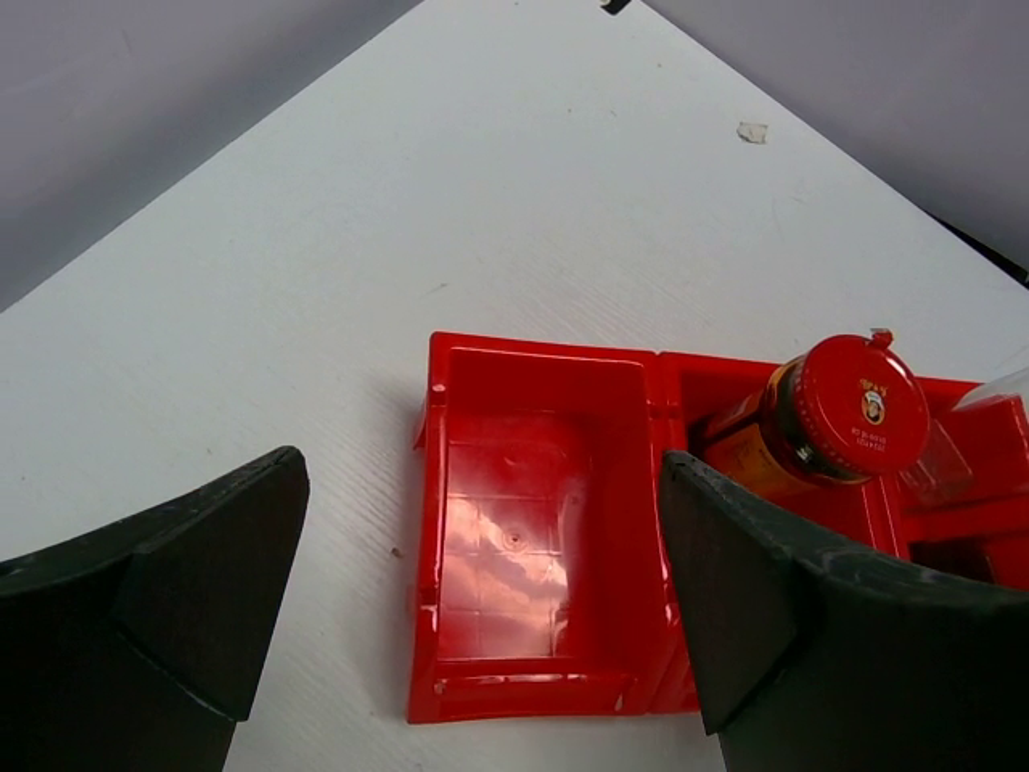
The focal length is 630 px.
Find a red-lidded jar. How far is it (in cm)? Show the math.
Location: (838, 417)
Edge pixels: (780, 368), (838, 484)
Size in the image = sqrt((838 - 780)^2 + (484 - 368)^2) = 130 px
Real size: about 5.8 cm
Distance = focal length * real size / size in the image = 630 * 5.8 / 130 = 28.1 cm
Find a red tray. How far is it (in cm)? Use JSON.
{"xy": [549, 611], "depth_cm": 34.7}
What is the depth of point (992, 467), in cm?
36.5
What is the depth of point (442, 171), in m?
0.437
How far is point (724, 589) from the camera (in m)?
0.104
